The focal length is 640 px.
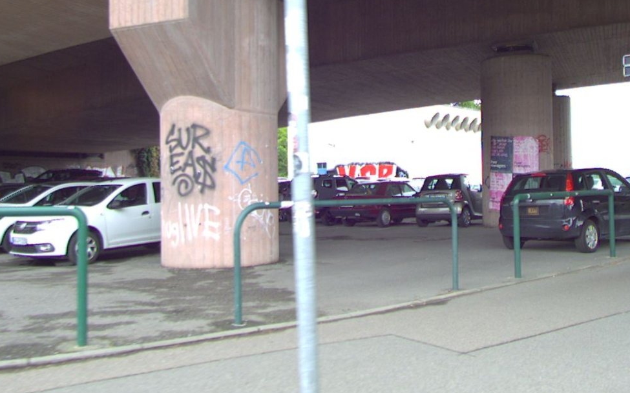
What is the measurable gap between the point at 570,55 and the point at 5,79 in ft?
81.1

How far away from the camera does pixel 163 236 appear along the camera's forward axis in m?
10.6

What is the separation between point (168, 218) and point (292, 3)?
825 cm

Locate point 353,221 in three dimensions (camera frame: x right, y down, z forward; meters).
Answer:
(1.23, 0.78, 20.87)

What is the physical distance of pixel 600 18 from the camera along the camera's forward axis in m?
16.8

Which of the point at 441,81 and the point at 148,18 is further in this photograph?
the point at 441,81

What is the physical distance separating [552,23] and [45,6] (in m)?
12.7

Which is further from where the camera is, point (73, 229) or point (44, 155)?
point (44, 155)

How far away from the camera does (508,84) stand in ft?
58.1

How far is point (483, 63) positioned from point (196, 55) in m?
11.4

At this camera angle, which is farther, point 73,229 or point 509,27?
point 509,27

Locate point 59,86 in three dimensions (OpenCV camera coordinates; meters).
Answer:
(-11.28, -4.70, 27.86)

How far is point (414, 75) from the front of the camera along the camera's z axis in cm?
2234

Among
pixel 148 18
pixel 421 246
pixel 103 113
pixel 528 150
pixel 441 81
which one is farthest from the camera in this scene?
pixel 103 113

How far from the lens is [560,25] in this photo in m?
17.2

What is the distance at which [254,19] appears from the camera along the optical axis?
10.2 m

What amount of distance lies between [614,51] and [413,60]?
6.30 meters

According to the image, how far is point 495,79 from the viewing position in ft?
59.0

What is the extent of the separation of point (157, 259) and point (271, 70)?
3.97 meters

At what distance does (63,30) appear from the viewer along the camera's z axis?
561 inches

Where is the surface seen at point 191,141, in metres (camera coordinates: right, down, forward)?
(-1.95, -0.85, 10.04)

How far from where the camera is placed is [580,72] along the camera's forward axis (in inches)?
907

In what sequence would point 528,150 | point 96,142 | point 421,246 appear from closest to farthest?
point 421,246
point 528,150
point 96,142
